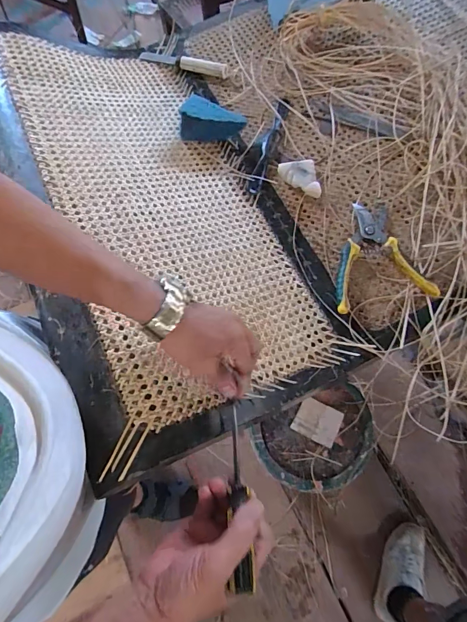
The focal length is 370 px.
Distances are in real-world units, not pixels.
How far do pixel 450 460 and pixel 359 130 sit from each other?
97.2 cm

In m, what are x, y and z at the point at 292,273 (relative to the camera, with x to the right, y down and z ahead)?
(0.092, -0.057, 0.569)

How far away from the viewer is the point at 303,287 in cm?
56.2

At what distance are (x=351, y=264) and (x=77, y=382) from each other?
0.410 metres

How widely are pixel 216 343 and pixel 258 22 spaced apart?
0.709m

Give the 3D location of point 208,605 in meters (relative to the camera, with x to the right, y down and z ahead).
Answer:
(-0.021, 0.250, 0.311)

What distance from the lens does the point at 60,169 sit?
514mm

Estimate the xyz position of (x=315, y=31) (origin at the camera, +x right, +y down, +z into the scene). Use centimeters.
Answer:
(15.6, -53.2, 70.1)

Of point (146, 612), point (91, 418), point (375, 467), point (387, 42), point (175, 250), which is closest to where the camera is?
point (146, 612)

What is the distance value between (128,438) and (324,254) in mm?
389

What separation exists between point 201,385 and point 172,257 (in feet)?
0.610

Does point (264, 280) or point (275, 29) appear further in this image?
point (275, 29)

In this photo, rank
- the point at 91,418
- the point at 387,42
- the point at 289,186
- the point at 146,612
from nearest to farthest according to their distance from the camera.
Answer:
the point at 146,612 → the point at 91,418 → the point at 289,186 → the point at 387,42

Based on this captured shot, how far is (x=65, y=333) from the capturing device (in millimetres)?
429

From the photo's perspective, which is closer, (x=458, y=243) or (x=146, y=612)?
(x=146, y=612)

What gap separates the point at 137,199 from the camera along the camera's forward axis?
0.540 m

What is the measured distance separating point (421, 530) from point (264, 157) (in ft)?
3.740

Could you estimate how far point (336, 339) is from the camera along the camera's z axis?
53.3 cm

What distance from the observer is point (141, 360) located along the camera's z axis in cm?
42.0

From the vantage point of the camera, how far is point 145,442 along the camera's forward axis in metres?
0.379

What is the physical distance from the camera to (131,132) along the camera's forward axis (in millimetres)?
611

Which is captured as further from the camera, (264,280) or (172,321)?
(264,280)

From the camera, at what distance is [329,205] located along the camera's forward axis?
603 mm
